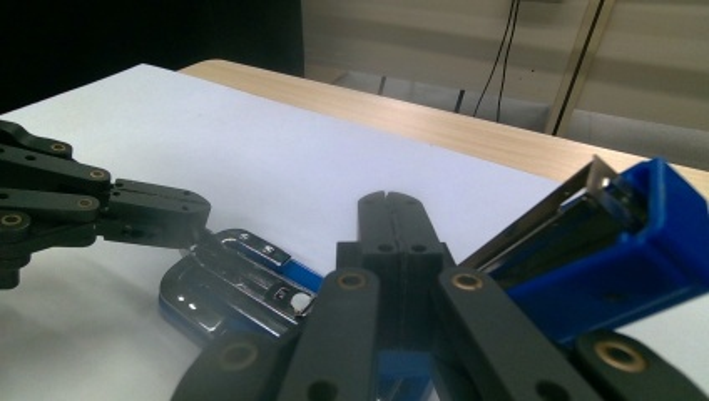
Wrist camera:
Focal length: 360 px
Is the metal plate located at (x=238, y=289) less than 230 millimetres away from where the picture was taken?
Yep.
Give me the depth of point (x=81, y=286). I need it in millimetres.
Roughly 194 millimetres.
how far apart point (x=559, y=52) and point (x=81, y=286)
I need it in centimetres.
Roughly 133.8 centimetres.
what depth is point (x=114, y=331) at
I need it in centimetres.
Roughly 17.3 centimetres.
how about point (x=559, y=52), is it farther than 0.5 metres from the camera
Yep.
